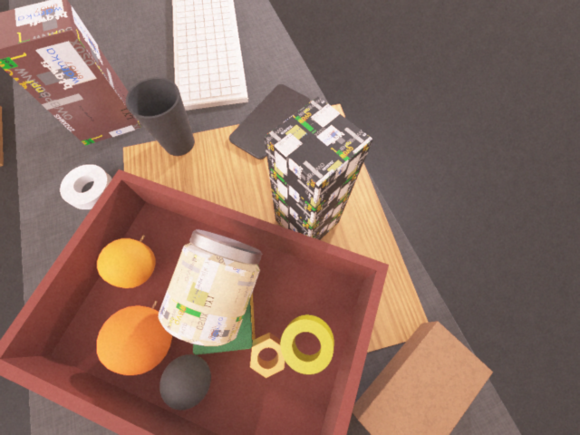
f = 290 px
Q1. How far does the camera sit from the box near 422,386? Use inches. Roughly is fine.
A1. 13 inches.

Q2. distance camera the cup near 165,124
Use inches. Roughly is fine.
A2. 16 inches.

Q3. Between pixel 394,353 and the phone near 266,120, which is at greater depth?
A3. The phone near 266,120.

Q4. Pixel 280,3 vs pixel 157,248, which is nearer the lens?
A4. Pixel 157,248.

Q5. Pixel 106,374: more than 35 inches from the lens or not? Yes or no?
A5. No.

Q6. whether pixel 17,93 is farther from the viewer than pixel 442,398
Yes or no?
A6. Yes.

Q7. Let me check the distance from pixel 442,398 to the phone near 266,120. Use inches. Roughly is fine.
A7. 18 inches.

